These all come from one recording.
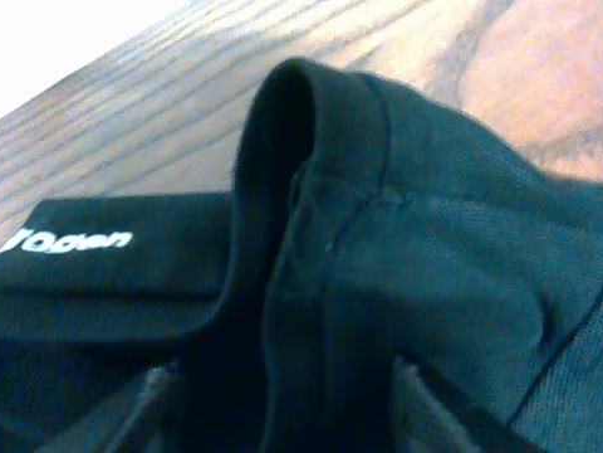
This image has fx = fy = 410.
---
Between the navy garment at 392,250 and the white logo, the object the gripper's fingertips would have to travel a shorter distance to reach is the navy garment.
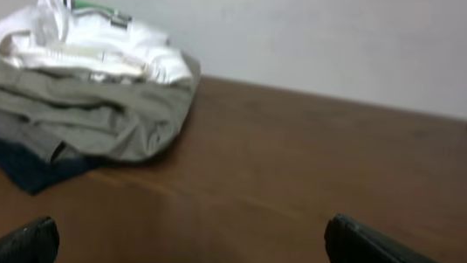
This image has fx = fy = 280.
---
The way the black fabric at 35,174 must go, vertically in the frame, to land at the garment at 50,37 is up.
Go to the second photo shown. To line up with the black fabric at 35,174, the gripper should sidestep left.
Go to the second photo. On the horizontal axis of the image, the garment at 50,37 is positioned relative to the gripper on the left.
